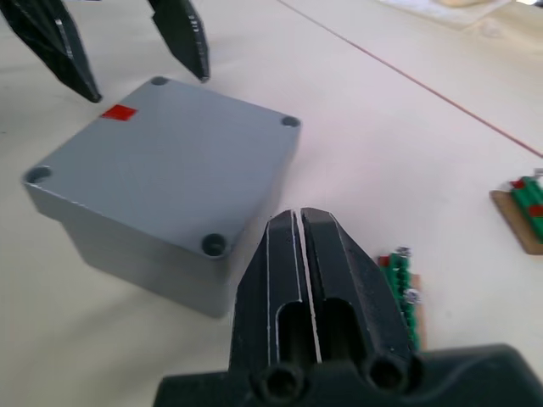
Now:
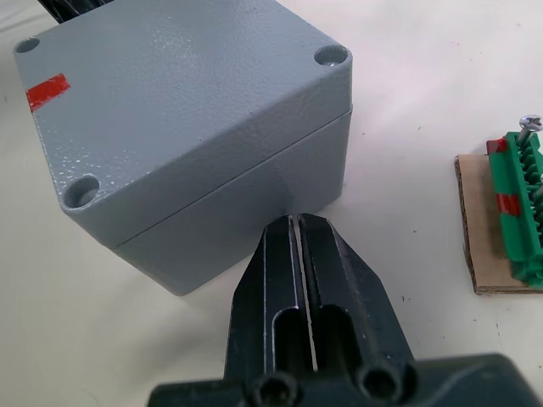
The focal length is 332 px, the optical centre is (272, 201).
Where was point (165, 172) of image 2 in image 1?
moved
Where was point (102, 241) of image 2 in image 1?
moved
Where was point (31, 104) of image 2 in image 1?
moved
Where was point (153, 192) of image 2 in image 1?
moved
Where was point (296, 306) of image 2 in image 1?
on the gripper
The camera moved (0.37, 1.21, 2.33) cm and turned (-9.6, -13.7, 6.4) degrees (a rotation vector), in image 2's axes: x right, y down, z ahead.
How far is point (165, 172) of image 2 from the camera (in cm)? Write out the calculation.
Match in image 1: it moved, so can't triangulate
Depth by eye: about 6.5 cm
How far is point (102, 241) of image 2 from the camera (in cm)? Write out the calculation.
Match in image 1: it moved, so can't triangulate
Depth by eye: about 7.1 cm
